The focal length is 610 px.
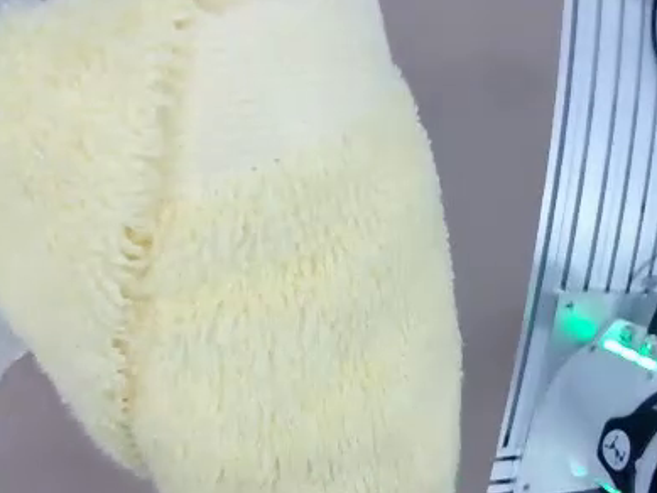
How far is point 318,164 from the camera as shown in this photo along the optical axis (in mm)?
93

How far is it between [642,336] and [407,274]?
23.05 inches

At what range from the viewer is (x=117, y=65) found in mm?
85

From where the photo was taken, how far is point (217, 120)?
0.087m

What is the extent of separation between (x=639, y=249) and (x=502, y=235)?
0.305 m

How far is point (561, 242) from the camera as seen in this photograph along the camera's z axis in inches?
22.63

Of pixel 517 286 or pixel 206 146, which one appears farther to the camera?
pixel 517 286

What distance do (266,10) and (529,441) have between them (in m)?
0.616

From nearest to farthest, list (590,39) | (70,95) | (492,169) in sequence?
(70,95) < (492,169) < (590,39)

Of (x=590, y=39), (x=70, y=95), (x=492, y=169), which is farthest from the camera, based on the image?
(x=590, y=39)

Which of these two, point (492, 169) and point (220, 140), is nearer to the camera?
point (220, 140)

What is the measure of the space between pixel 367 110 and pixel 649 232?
2.012ft

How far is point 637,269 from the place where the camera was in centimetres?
60.9

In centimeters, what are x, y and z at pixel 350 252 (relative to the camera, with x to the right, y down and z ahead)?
(0.3, 0.1, 9.5)

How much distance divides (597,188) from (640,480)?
287mm

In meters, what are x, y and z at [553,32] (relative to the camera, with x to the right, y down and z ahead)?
(0.147, -0.145, 0.373)

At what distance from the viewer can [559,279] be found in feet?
1.902

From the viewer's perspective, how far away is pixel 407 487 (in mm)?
102

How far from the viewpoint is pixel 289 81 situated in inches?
3.59

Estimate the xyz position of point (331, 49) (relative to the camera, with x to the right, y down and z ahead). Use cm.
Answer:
(0.0, -3.1, 9.4)

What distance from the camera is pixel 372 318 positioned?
0.319ft

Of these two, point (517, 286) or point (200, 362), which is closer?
point (200, 362)

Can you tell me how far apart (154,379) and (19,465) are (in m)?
0.325
